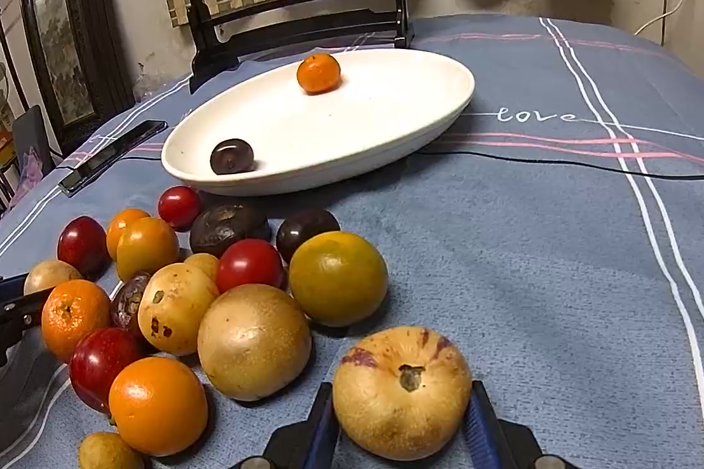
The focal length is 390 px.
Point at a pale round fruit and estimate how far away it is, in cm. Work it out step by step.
Pixel: (400, 388)
Edge pixels: (376, 454), (424, 327)
Span in the image = √((424 - 376)² + (454 - 327)²) = 136 px
Actual span ≈ 3.9 cm
Depth = focal length · actual span / span in the image = 390 · 3.9 / 136 = 11.2 cm
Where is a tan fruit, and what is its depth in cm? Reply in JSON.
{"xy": [178, 296], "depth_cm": 13.7}
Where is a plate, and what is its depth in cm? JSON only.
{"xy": [393, 101], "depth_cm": 30.8}
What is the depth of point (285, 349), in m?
0.13
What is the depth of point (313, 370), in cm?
14.5
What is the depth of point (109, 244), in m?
0.19
